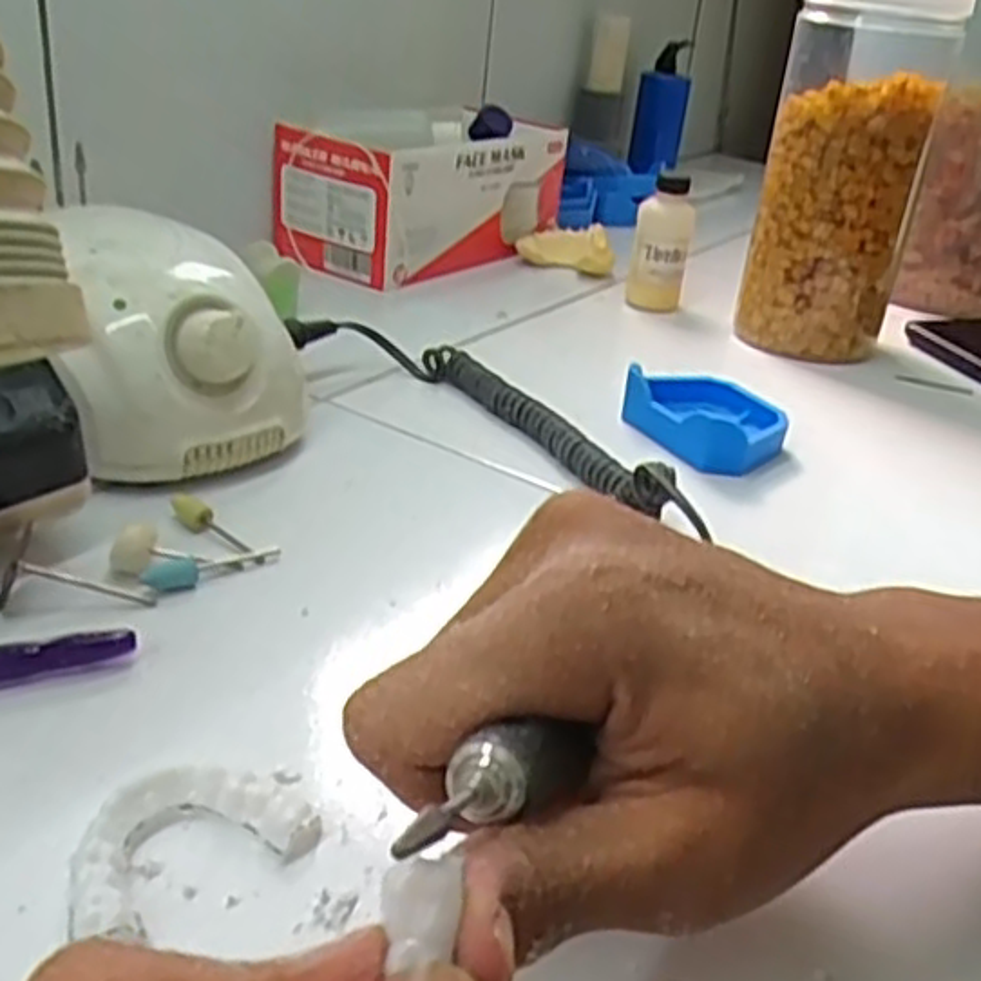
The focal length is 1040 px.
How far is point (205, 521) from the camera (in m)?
0.383
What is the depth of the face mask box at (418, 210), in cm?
74.2
